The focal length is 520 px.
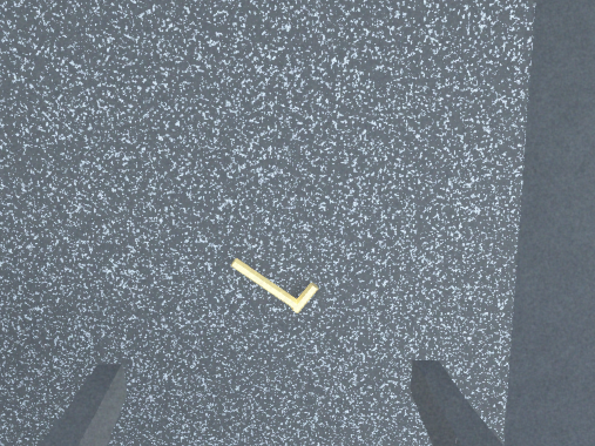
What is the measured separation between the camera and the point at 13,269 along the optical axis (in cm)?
33.2

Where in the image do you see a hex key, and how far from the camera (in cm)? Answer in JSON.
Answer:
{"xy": [276, 289], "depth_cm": 33.3}

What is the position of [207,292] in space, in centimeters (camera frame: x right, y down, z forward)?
(-5.9, 4.6, 33.8)

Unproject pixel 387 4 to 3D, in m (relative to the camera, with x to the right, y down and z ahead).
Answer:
(0.048, -0.117, 0.293)

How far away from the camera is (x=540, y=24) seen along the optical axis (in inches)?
37.91

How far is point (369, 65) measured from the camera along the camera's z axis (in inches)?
11.87

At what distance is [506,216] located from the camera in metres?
0.327

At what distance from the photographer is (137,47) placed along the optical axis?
296 mm

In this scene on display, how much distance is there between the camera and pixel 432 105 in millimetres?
308

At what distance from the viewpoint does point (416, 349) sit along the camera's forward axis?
0.352 meters

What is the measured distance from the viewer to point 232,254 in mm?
331
